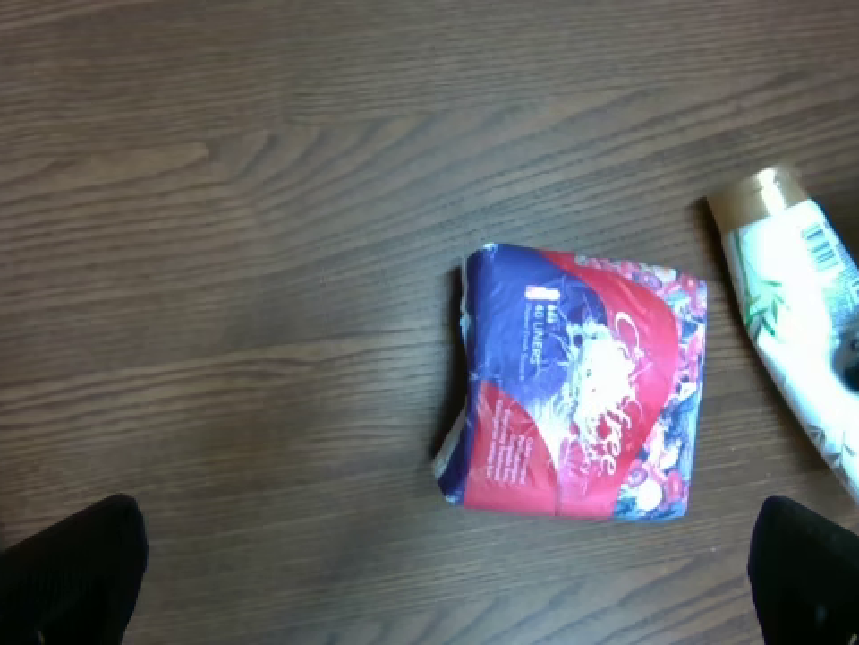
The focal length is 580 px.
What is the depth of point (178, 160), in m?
0.34
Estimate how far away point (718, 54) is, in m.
0.37
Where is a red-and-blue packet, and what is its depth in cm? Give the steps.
Location: (571, 438)
Edge pixels: (557, 514), (592, 258)
Span in pixels = √((592 - 557)² + (514 - 258)²) = 258 px
Actual span ≈ 12.9 cm
Distance = focal length · actual span / span in pixels = 580 · 12.9 / 258 = 29.0 cm
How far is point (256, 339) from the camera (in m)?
0.33
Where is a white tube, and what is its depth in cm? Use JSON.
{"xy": [806, 301], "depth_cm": 31.4}
